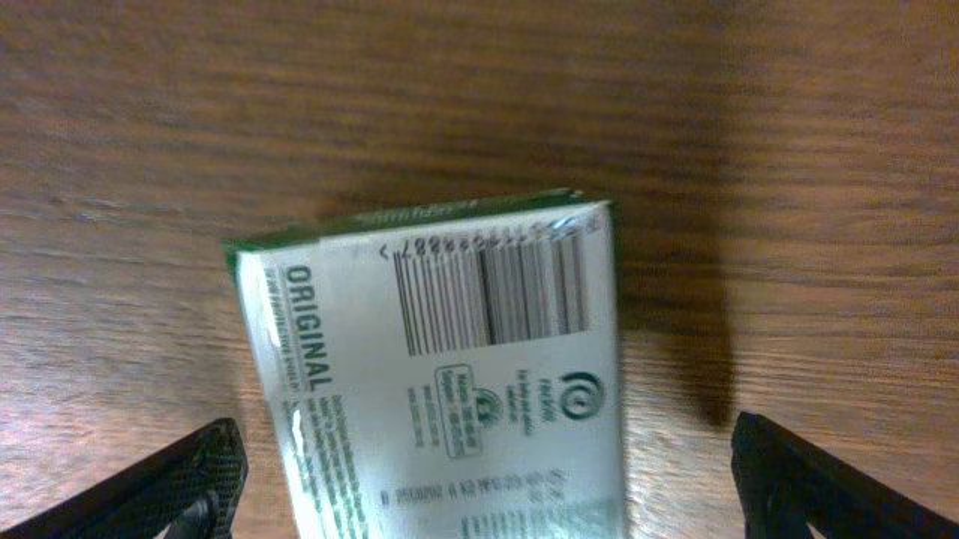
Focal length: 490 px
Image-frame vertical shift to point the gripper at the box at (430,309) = up
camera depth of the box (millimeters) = 67
